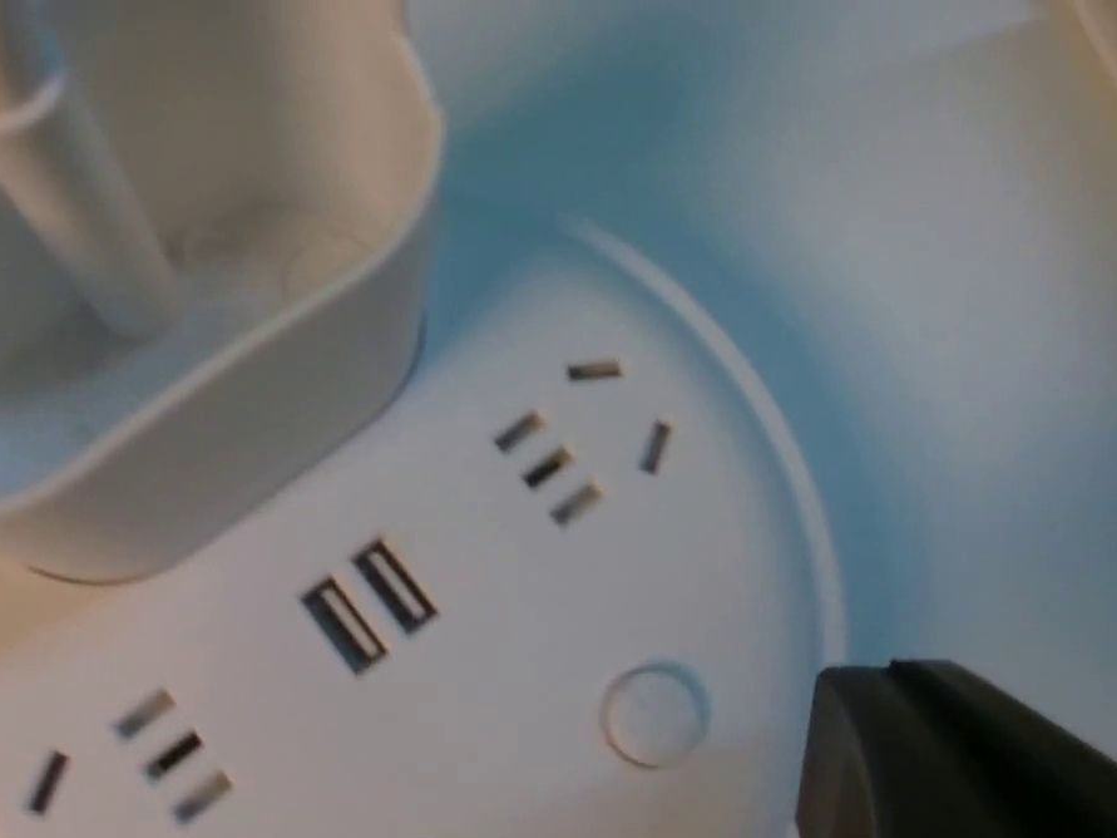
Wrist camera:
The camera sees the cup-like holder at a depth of 14.6 cm.
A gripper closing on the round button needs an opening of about 1.3 cm.
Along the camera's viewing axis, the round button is 13.9 cm out.
